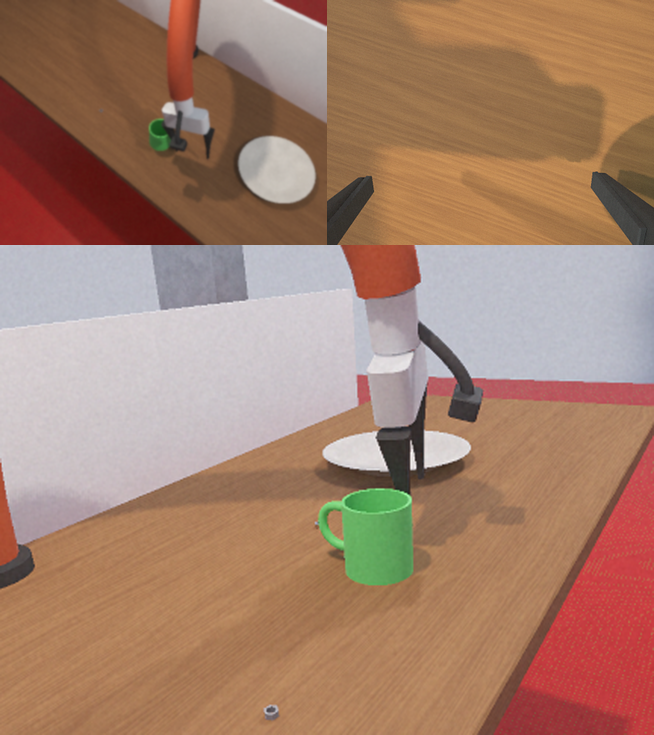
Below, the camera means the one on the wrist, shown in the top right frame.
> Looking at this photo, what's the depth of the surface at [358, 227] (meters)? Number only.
0.185
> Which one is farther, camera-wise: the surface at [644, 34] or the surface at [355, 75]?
surface at [355, 75]
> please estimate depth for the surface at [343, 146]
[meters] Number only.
0.171
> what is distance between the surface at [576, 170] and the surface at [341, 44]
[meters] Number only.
0.146
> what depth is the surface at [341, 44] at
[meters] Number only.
0.155
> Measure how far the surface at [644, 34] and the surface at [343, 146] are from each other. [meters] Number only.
0.176
